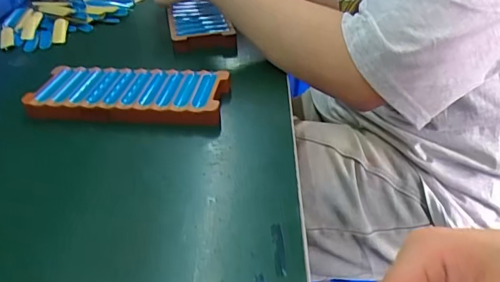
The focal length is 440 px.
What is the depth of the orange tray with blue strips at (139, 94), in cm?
40.7
